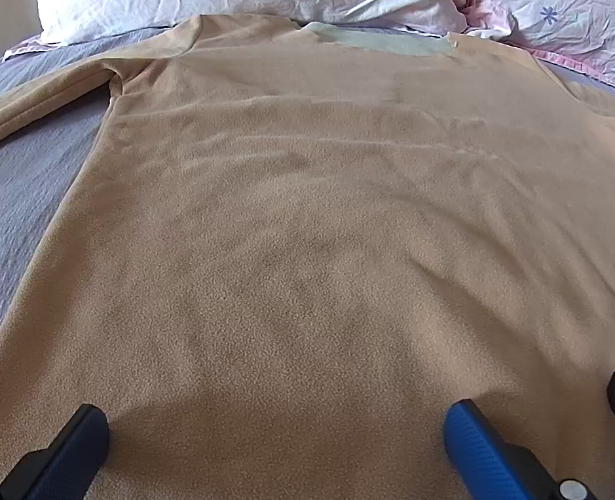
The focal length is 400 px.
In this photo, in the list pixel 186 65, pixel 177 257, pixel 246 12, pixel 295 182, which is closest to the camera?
pixel 177 257

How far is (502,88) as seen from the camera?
283mm

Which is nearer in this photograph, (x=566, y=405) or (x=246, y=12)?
(x=566, y=405)

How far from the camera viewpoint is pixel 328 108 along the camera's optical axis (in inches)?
8.71

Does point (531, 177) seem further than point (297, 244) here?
Yes

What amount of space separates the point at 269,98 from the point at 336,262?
13.3cm

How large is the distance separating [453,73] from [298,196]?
22.4 cm

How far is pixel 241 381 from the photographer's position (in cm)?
10.4

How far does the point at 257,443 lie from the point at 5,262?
0.15 m

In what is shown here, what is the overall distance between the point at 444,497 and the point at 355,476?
2.5cm

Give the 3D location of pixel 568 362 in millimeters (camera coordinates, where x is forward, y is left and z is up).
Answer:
(113, -93, -36)

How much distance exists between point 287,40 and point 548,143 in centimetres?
23.9

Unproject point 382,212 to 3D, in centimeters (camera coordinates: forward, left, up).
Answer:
(15.7, -3.0, 1.5)

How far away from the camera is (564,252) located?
151mm

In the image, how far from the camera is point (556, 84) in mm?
313

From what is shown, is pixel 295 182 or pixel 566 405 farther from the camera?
pixel 295 182

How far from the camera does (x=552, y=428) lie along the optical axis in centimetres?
9.6

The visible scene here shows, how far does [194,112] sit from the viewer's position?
0.709 ft

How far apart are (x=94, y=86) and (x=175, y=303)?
0.22 m

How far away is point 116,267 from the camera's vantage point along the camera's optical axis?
0.13m

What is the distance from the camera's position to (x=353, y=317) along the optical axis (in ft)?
0.40

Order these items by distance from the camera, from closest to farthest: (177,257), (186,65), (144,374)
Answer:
(144,374)
(177,257)
(186,65)

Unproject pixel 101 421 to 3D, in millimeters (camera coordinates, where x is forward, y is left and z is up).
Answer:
(85, 53, -44)
